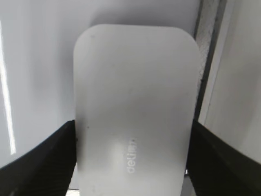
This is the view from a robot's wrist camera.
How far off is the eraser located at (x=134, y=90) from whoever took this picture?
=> ~0.095 m
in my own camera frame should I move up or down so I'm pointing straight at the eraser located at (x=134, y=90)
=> up
